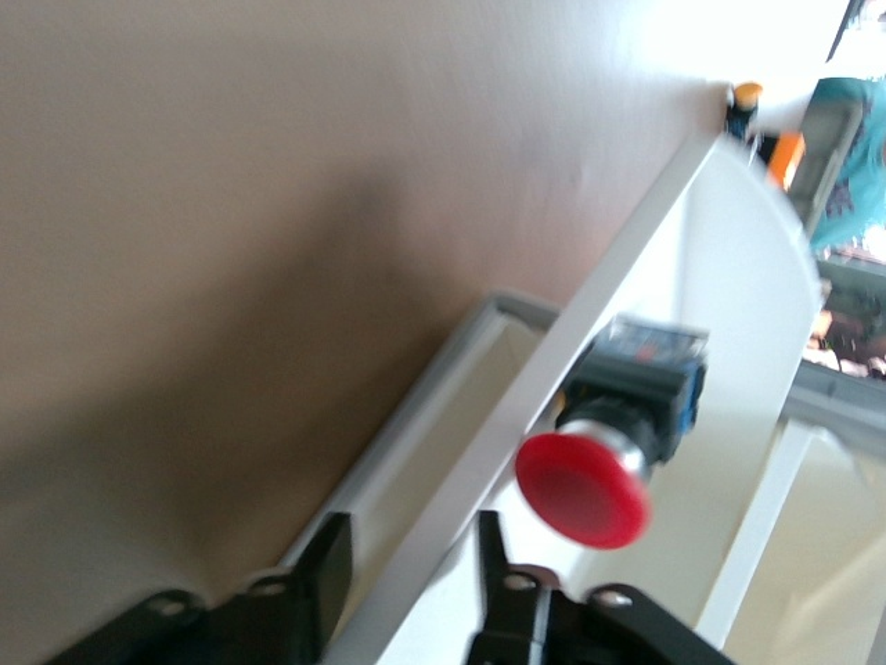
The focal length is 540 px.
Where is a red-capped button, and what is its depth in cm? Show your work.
Position in the image: (573, 481)
Edge pixels: (530, 437), (633, 541)
Apparent span = sqrt((633 - 530)^2 + (541 - 437)^2) = 146 px
Physical span: about 3.7 cm
Depth = focal length * physical span / apparent span = 540 * 3.7 / 146 = 13.7 cm
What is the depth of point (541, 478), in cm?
14.4
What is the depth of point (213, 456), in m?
0.26
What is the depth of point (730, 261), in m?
0.23
